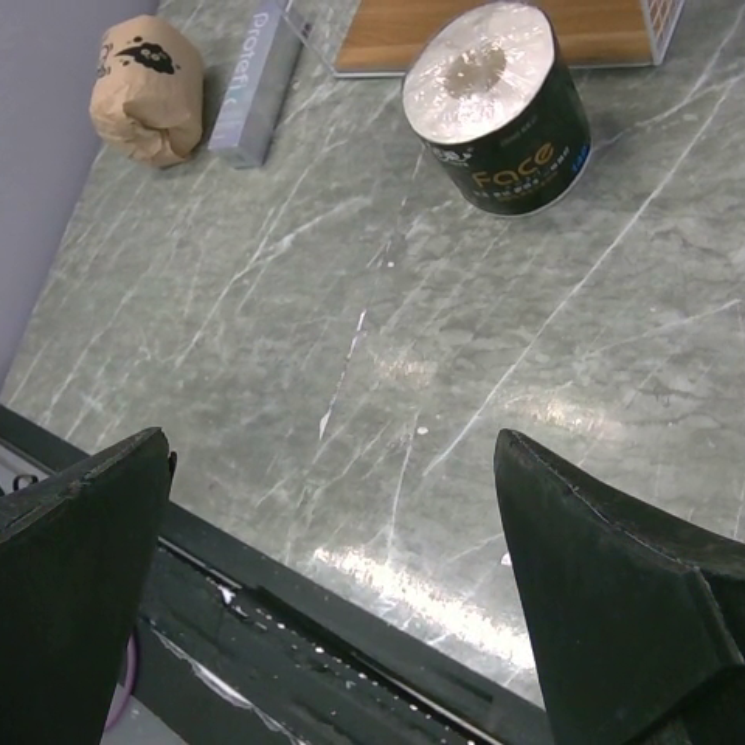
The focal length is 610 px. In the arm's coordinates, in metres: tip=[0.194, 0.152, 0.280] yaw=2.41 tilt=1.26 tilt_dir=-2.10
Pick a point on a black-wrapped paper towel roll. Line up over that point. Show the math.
Black-wrapped paper towel roll: at (489, 97)
Going straight down, the gripper lands at: (592, 521)
Offset right in the image ≈ -0.007 m
Offset up in the image ≈ 0.243 m
Image right, in the arm's axes = (cos(yaw), sin(yaw)) = (cos(2.41), sin(2.41)) = (-0.744, 0.668)
Image up, in the arm's axes = (-sin(yaw), cos(yaw)) = (-0.668, -0.744)
Move = offset right · image right + offset up · image up = -0.007 · (-0.744, 0.668) + 0.243 · (-0.668, -0.744) = (-0.157, -0.185) m
Target = tip + move = (0.194, 0.152) + (-0.157, -0.185) = (0.037, -0.033) m
Length of the move = √((-0.157)² + (-0.185)²) = 0.243 m
Already lined up (within 0.02 m)? 0.243 ≥ 0.02, so no
